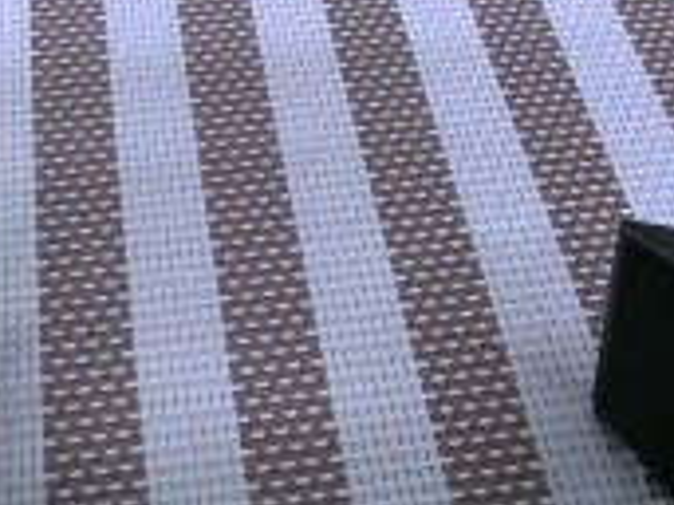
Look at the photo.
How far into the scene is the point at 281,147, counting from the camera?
around 11.9 cm
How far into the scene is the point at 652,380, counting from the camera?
around 8.7 cm
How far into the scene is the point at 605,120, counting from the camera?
around 12.8 cm
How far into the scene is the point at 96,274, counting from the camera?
around 10.7 cm
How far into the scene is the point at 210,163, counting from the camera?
around 11.7 cm
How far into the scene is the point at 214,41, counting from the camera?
around 12.7 cm
